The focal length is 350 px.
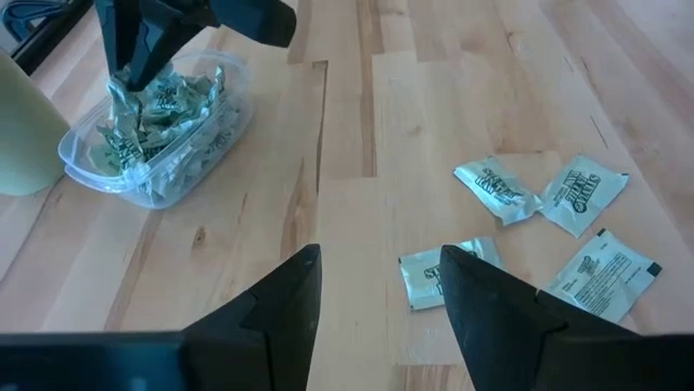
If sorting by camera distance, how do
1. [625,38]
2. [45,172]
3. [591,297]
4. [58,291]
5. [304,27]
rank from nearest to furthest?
[591,297] < [58,291] < [45,172] < [625,38] < [304,27]

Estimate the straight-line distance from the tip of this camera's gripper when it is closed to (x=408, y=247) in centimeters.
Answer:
11.7

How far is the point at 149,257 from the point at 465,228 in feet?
0.708

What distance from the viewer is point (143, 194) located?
0.248 metres

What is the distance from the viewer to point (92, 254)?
251 mm

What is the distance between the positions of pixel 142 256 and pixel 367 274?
15.8cm

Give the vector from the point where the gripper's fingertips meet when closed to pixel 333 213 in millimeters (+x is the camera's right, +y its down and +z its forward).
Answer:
(-22, -9, 135)

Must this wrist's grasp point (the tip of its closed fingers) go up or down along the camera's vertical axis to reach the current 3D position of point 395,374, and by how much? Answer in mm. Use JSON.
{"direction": "down", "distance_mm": 72}

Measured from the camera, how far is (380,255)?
0.728 ft

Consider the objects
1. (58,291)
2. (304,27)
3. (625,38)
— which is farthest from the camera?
(304,27)

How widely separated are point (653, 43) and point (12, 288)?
54.1 cm

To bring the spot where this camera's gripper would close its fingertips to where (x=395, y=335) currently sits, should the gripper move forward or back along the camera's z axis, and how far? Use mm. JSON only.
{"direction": "forward", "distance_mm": 83}

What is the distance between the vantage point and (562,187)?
0.231 metres

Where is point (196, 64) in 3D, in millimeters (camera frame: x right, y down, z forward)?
(-165, -145, 376)

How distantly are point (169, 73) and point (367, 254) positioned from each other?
0.656 ft

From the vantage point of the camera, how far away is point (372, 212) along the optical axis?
0.241 metres

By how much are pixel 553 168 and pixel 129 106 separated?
30.4 cm

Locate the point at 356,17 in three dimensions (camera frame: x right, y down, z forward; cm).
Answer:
(0.7, -20.3, 39.3)

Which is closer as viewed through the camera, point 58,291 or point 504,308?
point 504,308

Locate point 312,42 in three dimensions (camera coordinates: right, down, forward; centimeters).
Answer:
(-4.0, -16.7, 37.5)

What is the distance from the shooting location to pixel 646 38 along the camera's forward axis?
0.309m

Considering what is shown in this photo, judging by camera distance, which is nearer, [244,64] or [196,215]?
[196,215]

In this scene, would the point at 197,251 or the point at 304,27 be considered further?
the point at 304,27

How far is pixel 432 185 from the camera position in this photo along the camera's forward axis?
0.248 metres

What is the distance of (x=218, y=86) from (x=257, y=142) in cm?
5.8

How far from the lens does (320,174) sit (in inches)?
10.51

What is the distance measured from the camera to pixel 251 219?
0.251 metres
